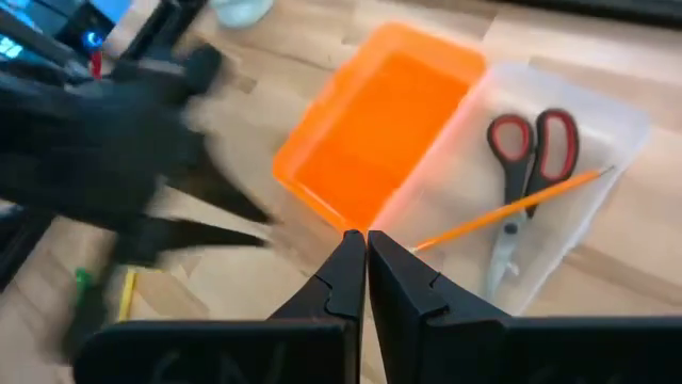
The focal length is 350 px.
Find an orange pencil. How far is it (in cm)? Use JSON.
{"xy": [505, 211], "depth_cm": 30.2}
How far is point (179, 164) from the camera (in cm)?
20.1
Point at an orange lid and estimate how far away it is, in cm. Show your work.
Pixel: (358, 143)
Opposite edges: (311, 206), (435, 38)
Apparent span = √((435 - 311)² + (206 - 38)²) = 209 px
Real span ≈ 22.5 cm
Distance = focal length · real span / apparent span = 350 · 22.5 / 209 = 37.7 cm
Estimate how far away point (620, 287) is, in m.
0.27
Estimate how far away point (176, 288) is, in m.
0.40
